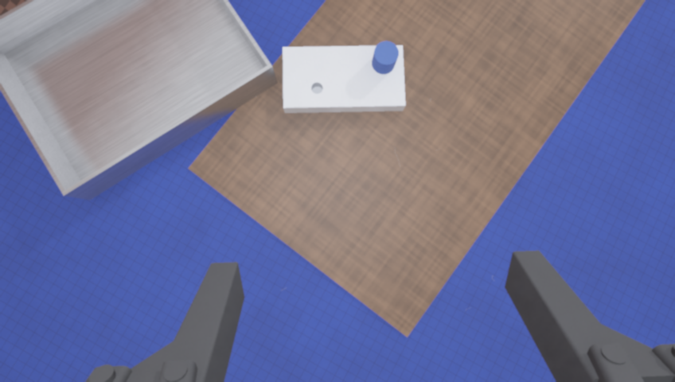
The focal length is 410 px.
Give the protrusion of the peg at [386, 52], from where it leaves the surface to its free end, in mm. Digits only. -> 23
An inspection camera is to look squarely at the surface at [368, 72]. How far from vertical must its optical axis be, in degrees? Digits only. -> 0
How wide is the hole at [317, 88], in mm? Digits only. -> 12
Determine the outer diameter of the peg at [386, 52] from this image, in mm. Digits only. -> 24
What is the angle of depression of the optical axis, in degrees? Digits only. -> 83
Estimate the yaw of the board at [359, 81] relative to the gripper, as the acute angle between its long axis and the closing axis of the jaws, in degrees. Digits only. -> 1
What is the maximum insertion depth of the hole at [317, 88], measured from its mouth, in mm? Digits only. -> 11
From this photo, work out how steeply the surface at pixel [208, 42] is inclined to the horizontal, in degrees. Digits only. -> 0
